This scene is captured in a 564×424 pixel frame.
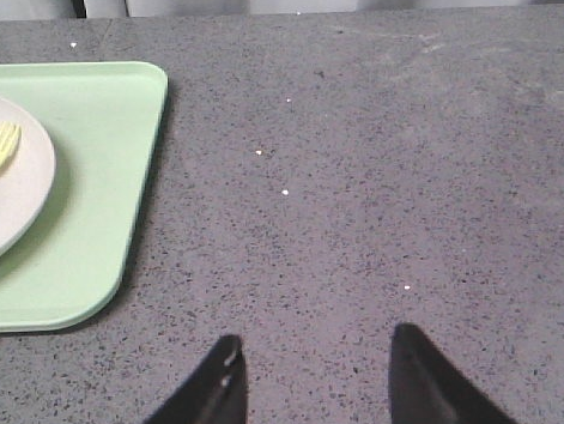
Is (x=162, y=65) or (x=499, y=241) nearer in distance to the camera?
(x=499, y=241)

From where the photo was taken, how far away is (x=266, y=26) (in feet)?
1.885

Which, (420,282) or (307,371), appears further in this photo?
(420,282)

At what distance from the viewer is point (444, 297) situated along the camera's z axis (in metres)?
0.340

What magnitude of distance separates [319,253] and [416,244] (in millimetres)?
62

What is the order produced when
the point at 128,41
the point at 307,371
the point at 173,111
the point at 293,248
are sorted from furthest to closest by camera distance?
the point at 128,41 > the point at 173,111 > the point at 293,248 > the point at 307,371

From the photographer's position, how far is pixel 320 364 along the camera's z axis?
0.314 metres

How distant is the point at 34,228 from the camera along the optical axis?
15.41 inches

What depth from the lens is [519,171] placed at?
1.348 feet

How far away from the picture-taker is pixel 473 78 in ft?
1.626

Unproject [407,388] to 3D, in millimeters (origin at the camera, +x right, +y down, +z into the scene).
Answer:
(20, 28, 94)

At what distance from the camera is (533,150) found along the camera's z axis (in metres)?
0.427

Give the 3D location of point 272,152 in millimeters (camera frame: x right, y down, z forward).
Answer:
(-7, -44, 440)

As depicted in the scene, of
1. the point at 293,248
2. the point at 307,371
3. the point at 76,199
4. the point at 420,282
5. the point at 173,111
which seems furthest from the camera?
the point at 173,111

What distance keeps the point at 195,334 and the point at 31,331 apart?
0.293 ft

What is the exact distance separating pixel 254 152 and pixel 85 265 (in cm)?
14.5

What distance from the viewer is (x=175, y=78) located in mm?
516

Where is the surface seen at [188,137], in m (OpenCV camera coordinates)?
(-0.072, -0.058, 0.458)

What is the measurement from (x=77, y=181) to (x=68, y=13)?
272 millimetres

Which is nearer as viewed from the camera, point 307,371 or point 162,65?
point 307,371

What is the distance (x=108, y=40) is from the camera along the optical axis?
0.567 m

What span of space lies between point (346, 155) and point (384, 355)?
0.168 m

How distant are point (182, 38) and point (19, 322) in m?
0.326
